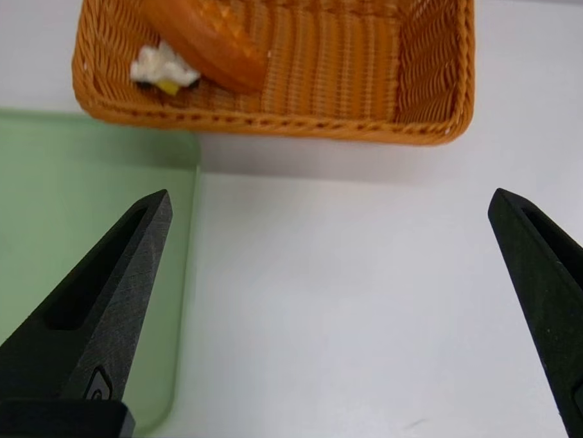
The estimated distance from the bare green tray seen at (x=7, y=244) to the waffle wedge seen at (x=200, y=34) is 24 centimeters.
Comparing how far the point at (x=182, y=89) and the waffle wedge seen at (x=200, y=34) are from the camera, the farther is the point at (x=182, y=89).
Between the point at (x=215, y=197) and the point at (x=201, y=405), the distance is 18 centimeters.
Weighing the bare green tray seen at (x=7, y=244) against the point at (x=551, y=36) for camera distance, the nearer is the bare green tray seen at (x=7, y=244).
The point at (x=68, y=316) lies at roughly 8 centimeters from the camera.
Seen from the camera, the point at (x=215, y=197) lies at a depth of 38 centimeters.
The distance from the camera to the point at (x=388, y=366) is 35 centimeters.
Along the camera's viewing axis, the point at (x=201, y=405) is 34 centimeters out.
